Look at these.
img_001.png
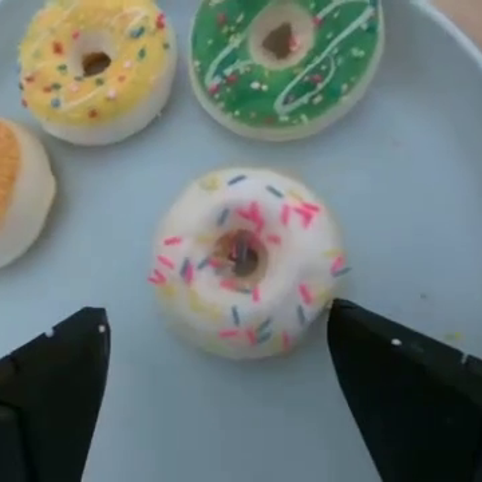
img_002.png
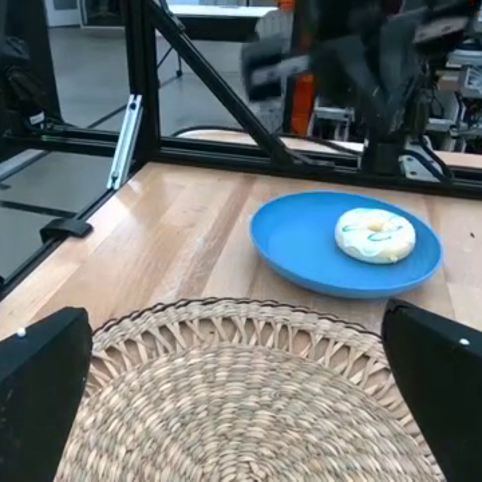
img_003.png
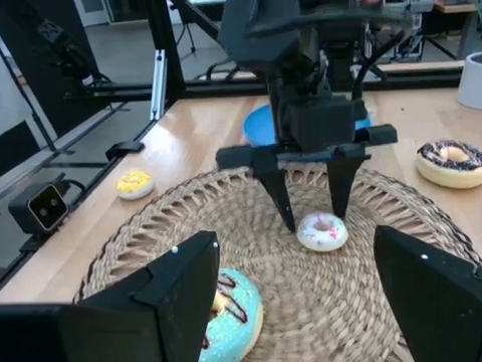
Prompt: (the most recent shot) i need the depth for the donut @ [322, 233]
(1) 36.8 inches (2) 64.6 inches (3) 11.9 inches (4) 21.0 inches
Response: (3)

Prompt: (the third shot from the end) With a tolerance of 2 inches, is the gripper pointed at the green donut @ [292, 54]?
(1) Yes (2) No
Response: (2)

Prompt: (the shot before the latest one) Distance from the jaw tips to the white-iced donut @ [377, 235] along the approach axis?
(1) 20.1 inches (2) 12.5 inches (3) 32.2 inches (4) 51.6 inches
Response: (2)

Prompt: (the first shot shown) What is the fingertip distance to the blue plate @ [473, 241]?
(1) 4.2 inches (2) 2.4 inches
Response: (2)

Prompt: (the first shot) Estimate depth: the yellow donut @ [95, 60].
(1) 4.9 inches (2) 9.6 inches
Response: (1)

